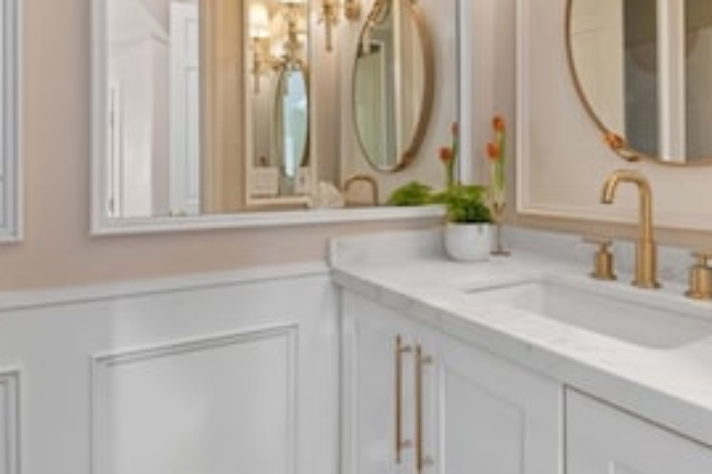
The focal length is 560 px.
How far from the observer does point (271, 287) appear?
4.61 feet

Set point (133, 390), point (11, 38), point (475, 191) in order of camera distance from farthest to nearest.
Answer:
point (475, 191), point (133, 390), point (11, 38)

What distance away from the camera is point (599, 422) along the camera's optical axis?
73cm

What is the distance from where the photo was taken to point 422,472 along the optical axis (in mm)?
1134

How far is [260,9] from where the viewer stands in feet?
4.33

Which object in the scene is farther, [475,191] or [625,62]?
[475,191]

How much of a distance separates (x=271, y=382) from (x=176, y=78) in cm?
76

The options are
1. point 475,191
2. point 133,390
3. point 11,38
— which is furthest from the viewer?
point 475,191

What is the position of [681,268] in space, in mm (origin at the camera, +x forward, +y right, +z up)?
(1208, 719, -59)

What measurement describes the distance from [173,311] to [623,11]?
4.17ft

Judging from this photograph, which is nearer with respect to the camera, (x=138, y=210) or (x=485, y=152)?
(x=138, y=210)

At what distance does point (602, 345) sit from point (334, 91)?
970mm

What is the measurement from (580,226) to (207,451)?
3.54ft

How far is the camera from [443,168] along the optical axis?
1.68m

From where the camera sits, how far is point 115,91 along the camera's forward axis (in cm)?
117

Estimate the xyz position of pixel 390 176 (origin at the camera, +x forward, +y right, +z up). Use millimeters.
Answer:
(1640, 109, 195)

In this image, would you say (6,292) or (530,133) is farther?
(530,133)

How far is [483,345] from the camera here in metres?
0.92

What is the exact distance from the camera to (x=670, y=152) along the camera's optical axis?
47.9 inches

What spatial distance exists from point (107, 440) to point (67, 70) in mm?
769

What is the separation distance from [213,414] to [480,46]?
1.27m

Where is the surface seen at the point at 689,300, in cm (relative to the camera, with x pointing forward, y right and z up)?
(107, 65, -11)

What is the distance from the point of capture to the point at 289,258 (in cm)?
142
